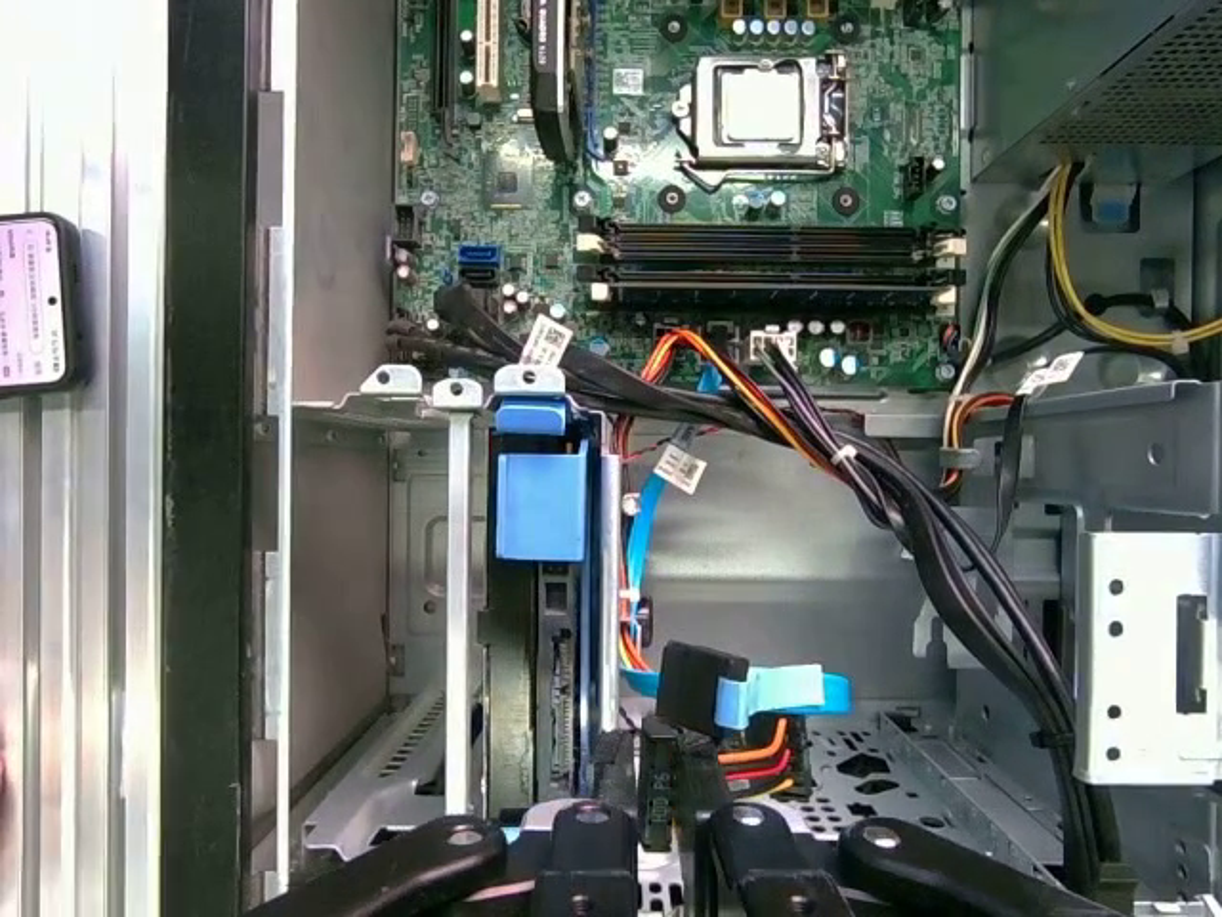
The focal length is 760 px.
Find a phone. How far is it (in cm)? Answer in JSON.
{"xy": [41, 243], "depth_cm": 33.3}
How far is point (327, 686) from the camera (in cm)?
25.2
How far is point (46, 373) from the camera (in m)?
0.34
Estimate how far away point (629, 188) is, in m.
0.33
